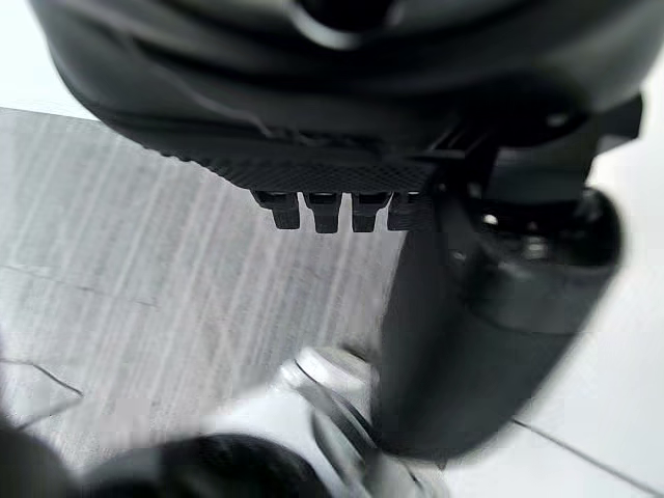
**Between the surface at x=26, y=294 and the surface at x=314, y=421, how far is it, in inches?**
In the real scene, the surface at x=314, y=421 and the surface at x=26, y=294 are separated by 36.4in, point to point.

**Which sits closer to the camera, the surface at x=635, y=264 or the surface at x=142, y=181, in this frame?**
Weighing the surface at x=635, y=264 against the surface at x=142, y=181 for camera distance, the nearer is the surface at x=635, y=264.

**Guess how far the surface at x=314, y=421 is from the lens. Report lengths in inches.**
From the viewpoint of this photo, the surface at x=314, y=421 is 5.3in away.

